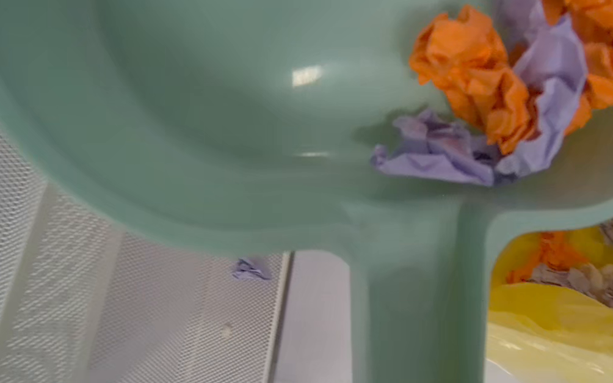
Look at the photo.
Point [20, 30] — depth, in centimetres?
About 7.6 cm.
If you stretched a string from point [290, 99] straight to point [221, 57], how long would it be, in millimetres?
About 17 mm.
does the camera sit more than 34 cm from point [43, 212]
No.
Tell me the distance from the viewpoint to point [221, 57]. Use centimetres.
About 10.0 cm.
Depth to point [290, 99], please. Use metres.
About 0.104 m.
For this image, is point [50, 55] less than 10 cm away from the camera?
Yes.
